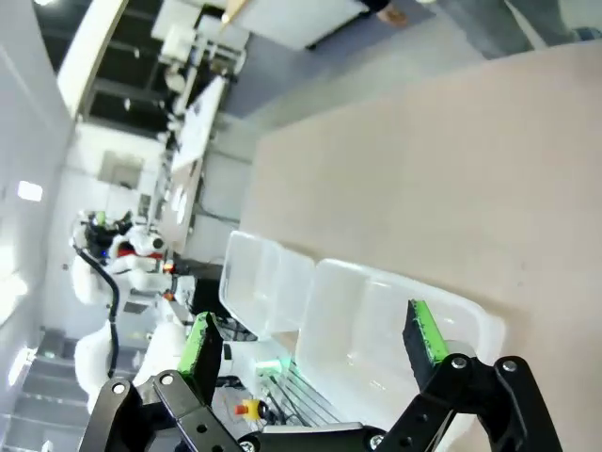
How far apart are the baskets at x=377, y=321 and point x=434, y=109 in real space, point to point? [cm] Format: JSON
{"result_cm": 37}

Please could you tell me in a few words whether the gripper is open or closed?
It is open.

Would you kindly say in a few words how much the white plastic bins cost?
The photo can't show that.

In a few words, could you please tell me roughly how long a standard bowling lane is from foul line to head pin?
About 18 metres (60 feet).

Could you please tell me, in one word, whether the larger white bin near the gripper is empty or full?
Empty

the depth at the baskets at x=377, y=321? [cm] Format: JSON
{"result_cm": 56}

